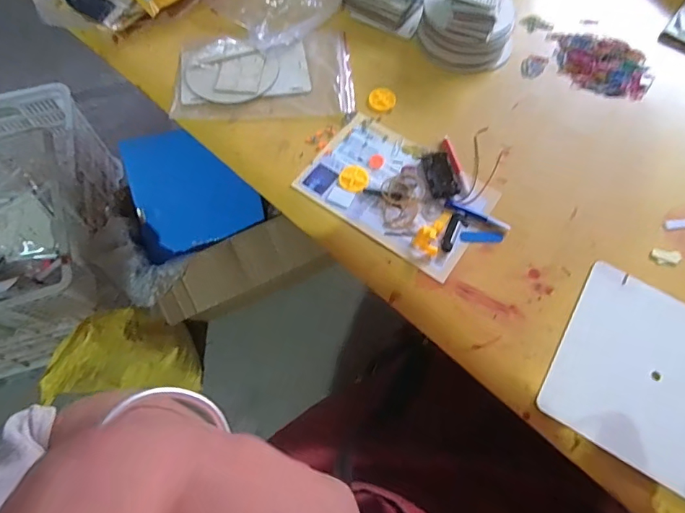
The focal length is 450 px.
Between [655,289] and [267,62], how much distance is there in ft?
1.78

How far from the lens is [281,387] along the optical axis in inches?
43.99

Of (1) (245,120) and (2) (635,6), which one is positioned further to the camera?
(2) (635,6)

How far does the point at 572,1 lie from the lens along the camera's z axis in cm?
66.7

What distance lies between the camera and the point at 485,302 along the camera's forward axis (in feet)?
1.55

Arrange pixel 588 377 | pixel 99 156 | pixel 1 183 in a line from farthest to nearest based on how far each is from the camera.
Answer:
pixel 99 156
pixel 1 183
pixel 588 377

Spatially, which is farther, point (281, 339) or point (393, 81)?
point (281, 339)

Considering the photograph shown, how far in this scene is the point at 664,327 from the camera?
0.46 meters

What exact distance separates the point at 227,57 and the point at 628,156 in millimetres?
538

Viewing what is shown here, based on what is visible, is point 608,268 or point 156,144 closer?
point 608,268

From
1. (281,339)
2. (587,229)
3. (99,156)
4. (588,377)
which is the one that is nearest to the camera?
(588,377)

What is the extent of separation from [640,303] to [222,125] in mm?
524

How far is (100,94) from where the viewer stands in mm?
1612

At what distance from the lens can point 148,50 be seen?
2.087 feet

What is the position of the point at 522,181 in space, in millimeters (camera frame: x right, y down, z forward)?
(218, -91, 534)

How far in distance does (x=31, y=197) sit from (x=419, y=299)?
2.786 ft

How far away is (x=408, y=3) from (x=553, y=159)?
30.1cm

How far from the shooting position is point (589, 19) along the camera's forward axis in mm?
652

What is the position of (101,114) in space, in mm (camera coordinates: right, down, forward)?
(-833, -494, 1534)

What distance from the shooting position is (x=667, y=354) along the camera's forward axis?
450 mm

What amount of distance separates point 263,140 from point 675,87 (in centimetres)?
56.3

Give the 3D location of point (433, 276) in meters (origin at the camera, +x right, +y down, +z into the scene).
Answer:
(0.098, 0.021, 0.481)

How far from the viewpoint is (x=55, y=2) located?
0.65 meters
